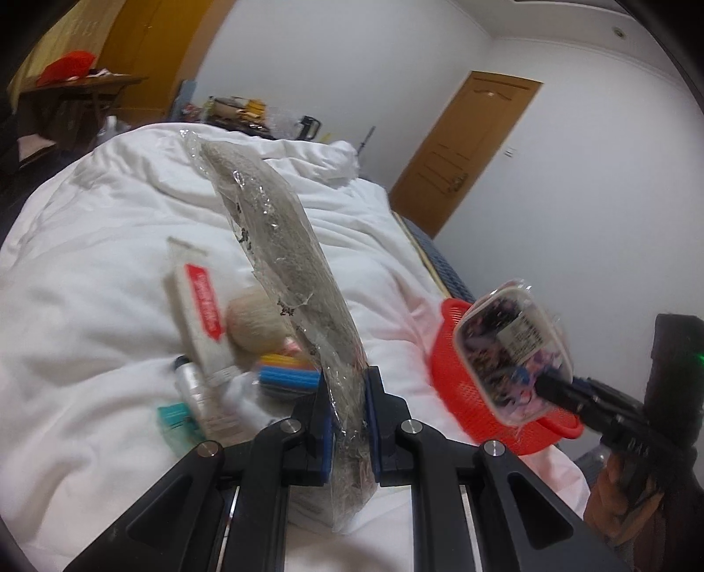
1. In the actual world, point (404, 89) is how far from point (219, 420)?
2811 mm
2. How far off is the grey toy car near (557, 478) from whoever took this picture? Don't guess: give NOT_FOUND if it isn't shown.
NOT_FOUND
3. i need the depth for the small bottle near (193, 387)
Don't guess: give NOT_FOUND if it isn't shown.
177 mm
